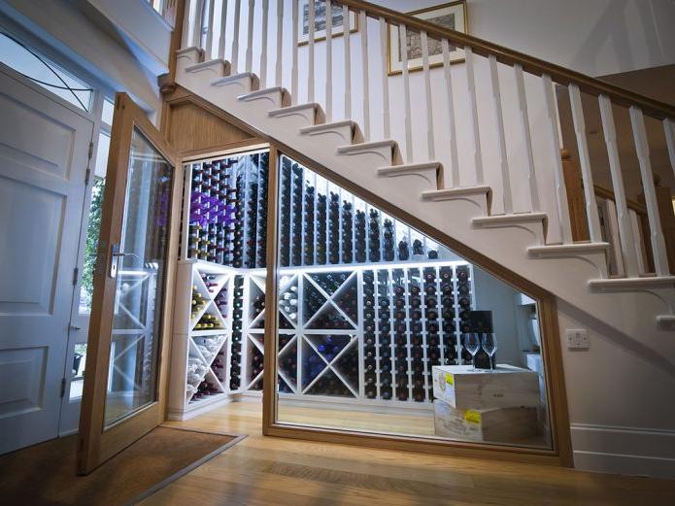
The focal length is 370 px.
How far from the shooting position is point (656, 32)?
275cm

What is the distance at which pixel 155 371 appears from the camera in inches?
103

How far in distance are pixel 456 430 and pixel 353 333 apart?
3.05 ft

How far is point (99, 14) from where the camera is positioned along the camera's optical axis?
236cm

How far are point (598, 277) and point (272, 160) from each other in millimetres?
2061

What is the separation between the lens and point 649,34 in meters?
2.77

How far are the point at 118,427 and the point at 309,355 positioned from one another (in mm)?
1249

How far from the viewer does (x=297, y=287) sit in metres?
2.71

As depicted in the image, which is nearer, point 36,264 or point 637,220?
point 36,264

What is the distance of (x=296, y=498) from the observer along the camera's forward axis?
1507mm

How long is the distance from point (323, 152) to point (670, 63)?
2.65 metres

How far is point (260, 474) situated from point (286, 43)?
371cm

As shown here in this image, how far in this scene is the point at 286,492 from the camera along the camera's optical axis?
156 cm

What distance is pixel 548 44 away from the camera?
2986mm

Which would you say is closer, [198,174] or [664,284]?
[664,284]

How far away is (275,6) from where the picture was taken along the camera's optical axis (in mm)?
3852

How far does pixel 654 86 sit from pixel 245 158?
12.0 feet

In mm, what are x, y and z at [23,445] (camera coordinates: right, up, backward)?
(-1738, -1065, -2047)

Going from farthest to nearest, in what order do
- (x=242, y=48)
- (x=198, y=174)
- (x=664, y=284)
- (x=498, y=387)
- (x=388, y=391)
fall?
(x=242, y=48), (x=198, y=174), (x=388, y=391), (x=498, y=387), (x=664, y=284)

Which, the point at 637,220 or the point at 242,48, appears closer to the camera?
the point at 637,220

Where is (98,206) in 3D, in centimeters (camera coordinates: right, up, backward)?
(-175, 34, -271)

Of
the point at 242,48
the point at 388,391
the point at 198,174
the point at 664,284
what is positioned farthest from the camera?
the point at 242,48

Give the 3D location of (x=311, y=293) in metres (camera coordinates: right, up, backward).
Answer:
(-0.20, -0.30, -2.76)
